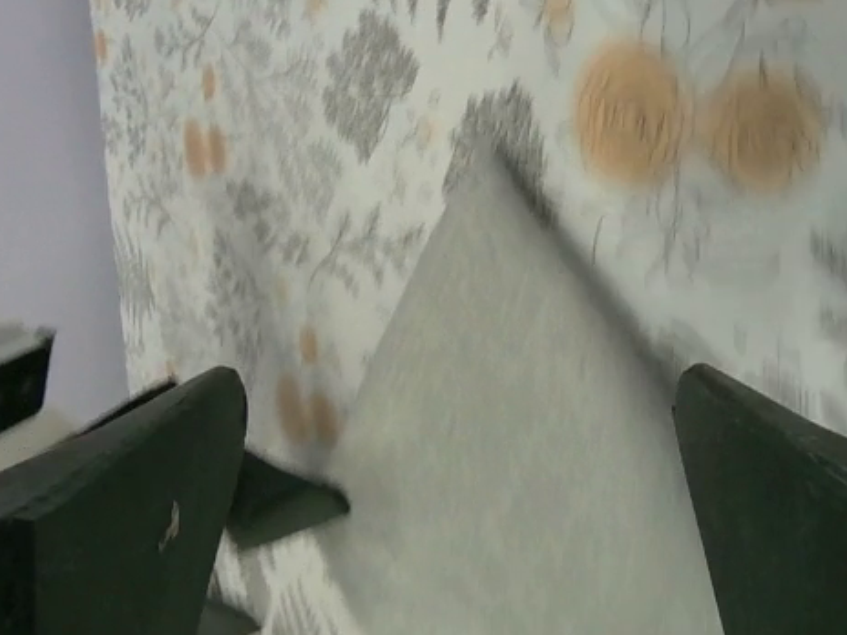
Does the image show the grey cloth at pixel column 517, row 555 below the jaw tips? Yes.
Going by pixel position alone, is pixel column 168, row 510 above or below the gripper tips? In the picture, pixel column 168, row 510 is below the gripper tips.
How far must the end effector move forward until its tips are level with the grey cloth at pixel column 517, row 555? 2.5 cm from the fingertips.
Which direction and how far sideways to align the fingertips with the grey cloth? Probably 2.0 cm right.
